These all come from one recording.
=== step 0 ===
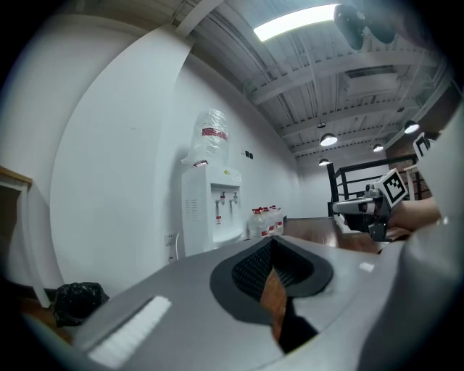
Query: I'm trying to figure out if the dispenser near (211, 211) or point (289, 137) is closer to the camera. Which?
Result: dispenser near (211, 211)
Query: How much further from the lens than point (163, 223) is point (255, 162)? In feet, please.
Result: 3.9
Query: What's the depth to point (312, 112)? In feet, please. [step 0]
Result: 8.7
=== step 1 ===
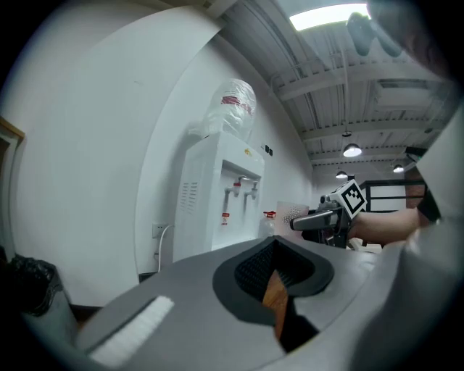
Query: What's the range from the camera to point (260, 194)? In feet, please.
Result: 1.7
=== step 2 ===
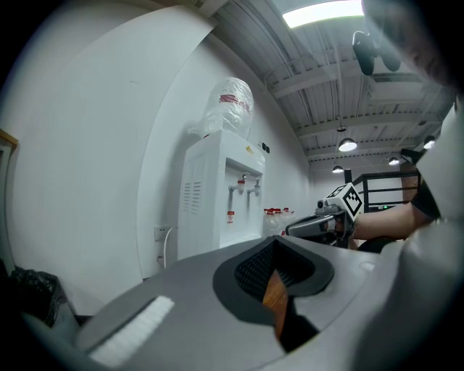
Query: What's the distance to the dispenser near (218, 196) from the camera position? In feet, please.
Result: 1.0
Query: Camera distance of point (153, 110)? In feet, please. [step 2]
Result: 1.1
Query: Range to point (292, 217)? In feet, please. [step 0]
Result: 11.1
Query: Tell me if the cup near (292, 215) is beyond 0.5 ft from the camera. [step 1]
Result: yes
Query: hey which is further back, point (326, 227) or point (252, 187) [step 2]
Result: point (252, 187)
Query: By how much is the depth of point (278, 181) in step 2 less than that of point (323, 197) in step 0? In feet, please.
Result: 8.8
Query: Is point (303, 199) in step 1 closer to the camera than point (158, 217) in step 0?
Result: no
